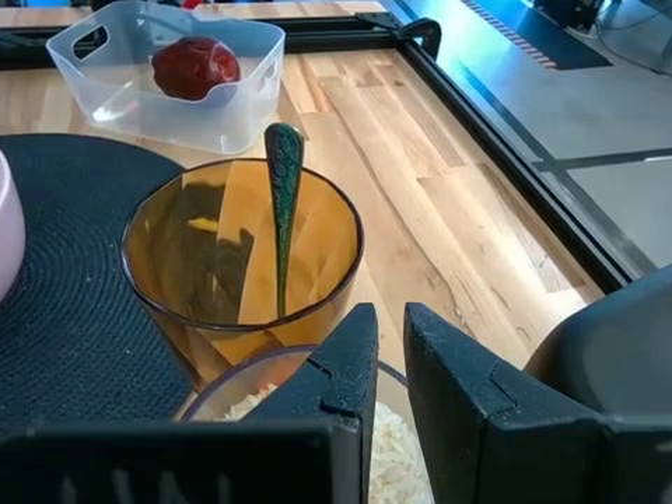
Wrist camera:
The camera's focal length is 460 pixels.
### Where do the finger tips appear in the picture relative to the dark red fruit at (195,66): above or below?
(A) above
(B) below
(B) below

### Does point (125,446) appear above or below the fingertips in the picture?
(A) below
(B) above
(A) below

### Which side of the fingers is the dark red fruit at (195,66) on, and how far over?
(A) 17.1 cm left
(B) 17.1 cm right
(A) 17.1 cm left

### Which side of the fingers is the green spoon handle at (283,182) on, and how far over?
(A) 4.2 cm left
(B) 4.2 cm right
(A) 4.2 cm left

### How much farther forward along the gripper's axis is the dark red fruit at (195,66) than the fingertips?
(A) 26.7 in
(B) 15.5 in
(B) 15.5 in

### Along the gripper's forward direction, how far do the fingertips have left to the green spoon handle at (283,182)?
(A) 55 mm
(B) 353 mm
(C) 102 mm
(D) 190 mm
(C) 102 mm

